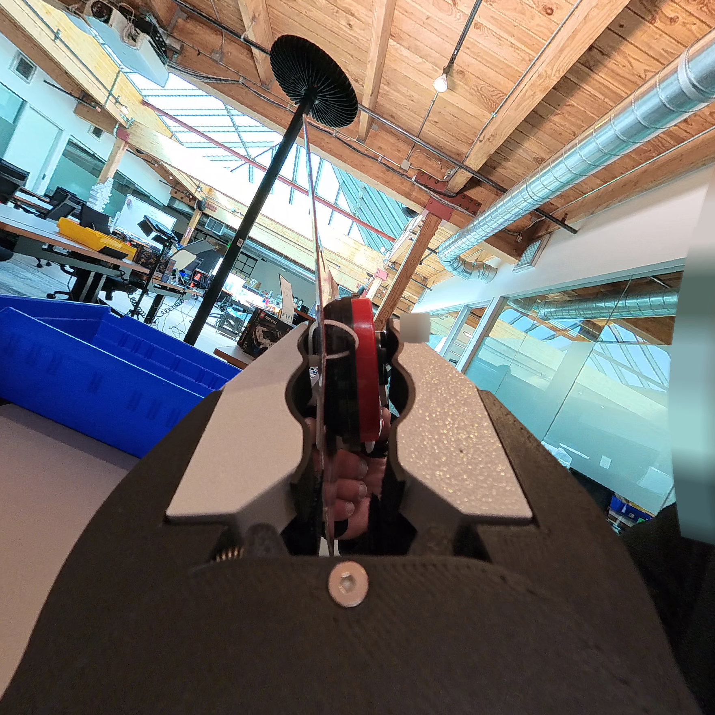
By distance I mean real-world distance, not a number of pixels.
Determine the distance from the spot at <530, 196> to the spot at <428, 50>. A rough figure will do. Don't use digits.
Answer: one hundred fifty-four centimetres
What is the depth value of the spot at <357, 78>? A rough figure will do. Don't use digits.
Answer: three hundred thirty-six centimetres
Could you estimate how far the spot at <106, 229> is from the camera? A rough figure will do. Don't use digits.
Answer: three hundred twenty-five centimetres
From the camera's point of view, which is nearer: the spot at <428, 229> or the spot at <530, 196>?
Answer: the spot at <530, 196>
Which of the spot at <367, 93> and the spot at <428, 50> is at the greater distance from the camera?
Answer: the spot at <367, 93>
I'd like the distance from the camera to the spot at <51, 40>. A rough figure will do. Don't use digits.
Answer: four hundred fifty-two centimetres
